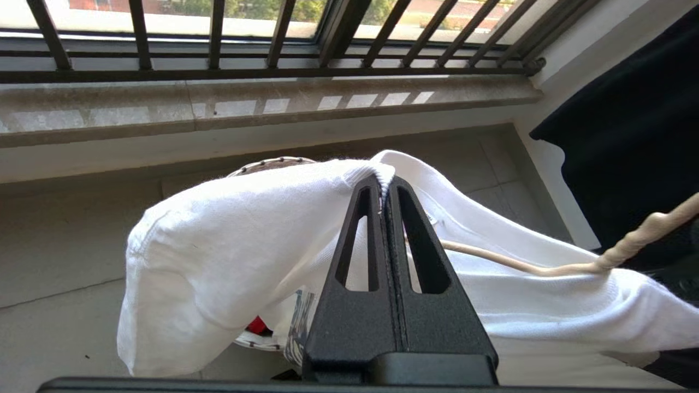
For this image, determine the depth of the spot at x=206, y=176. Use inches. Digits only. 39.8
